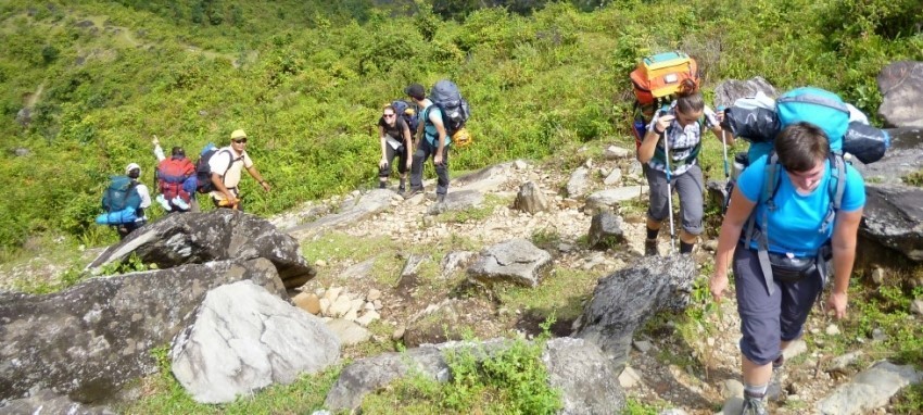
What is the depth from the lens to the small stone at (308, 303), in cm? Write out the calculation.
Edge pixels: (292, 297), (320, 311)
Actual size across the line of sight ≈ 30.3 cm
Size in pixels = √((320 − 292)² + (311 − 297)²) = 31 px
Focal length ≈ 600 px
Depth = focal length × actual size / size in pixels = 600 × 30.3 / 31 = 586.5 cm
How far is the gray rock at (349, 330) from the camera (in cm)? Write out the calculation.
Edge pixels: (328, 321), (367, 341)
Actual size across the line of sight ≈ 37.1 cm
Size in pixels = √((367 − 328)² + (341 − 321)²) = 44 px
Depth = focal length × actual size / size in pixels = 600 × 37.1 / 44 = 505.9 cm
